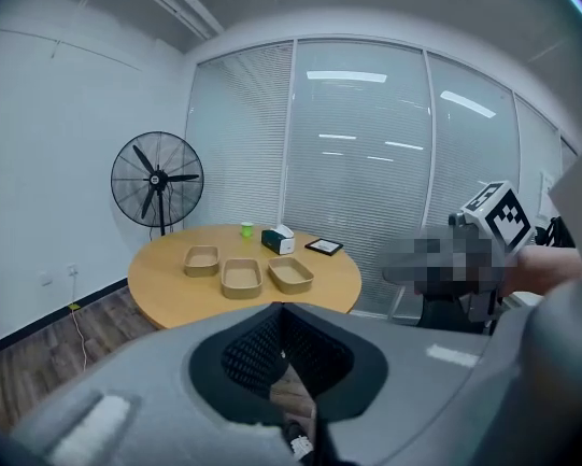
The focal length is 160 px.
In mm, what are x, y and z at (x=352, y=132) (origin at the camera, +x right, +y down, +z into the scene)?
(440, -696, 998)

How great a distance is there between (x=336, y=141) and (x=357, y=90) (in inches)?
17.19

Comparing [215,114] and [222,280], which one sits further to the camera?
[215,114]

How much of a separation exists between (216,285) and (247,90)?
150.6 cm

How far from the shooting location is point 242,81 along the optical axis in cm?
105.2

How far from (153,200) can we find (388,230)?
1.869 meters

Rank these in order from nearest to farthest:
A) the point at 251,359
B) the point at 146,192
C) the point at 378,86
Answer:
the point at 251,359 < the point at 378,86 < the point at 146,192

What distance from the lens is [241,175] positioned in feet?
4.152

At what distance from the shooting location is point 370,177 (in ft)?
3.424

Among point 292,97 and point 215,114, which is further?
point 215,114

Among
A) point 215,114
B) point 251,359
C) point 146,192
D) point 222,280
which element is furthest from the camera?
point 215,114

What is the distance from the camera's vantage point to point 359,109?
3.080ft

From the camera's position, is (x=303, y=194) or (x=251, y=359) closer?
(x=251, y=359)

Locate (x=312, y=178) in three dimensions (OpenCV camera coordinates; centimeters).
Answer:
(16.0, -39.8, 114.1)

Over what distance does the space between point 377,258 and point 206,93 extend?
2137 mm

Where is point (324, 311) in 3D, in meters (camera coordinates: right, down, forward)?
(0.021, 0.049, 0.095)

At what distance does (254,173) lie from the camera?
4.059ft

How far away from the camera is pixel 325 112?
1.000m

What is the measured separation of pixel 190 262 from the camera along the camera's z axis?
0.528 m

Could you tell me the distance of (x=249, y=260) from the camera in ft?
1.803

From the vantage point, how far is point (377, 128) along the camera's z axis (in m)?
0.949

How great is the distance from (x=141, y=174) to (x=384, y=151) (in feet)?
5.931

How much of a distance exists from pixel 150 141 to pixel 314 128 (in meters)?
1.257
